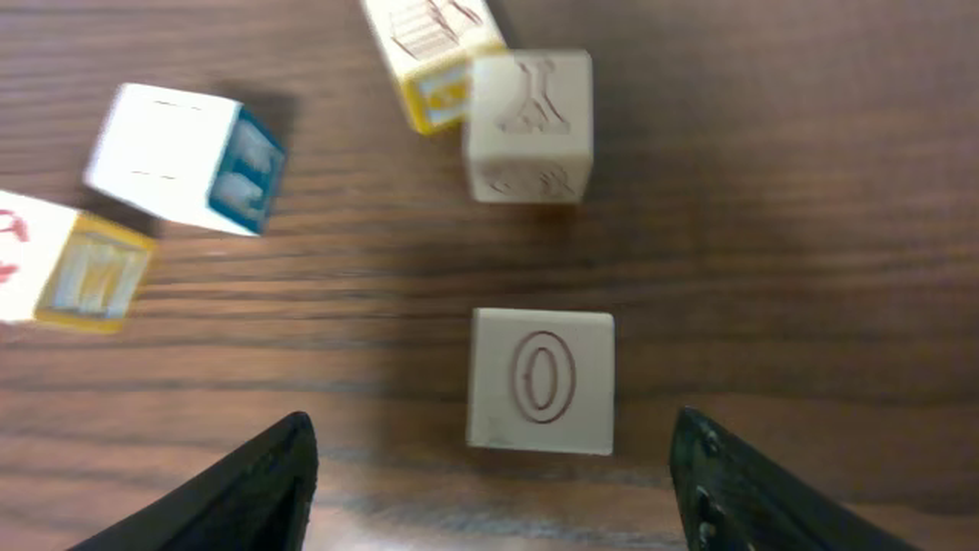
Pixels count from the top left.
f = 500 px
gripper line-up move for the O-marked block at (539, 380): 1.2 cm to the right, 0.6 cm up
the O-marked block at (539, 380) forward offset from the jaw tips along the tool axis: 1.5 cm
